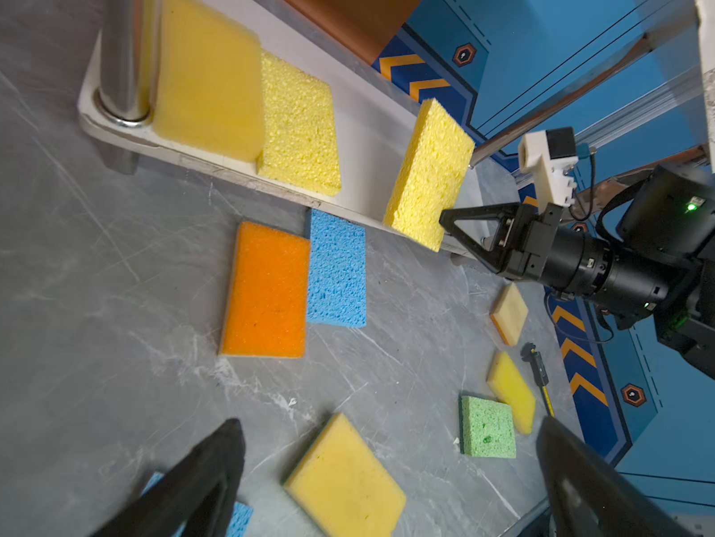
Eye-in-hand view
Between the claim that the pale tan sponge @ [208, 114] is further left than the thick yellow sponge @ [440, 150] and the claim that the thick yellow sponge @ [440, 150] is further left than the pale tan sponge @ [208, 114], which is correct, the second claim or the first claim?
The first claim.
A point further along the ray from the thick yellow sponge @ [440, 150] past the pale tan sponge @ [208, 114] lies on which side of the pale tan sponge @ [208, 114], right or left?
Left.
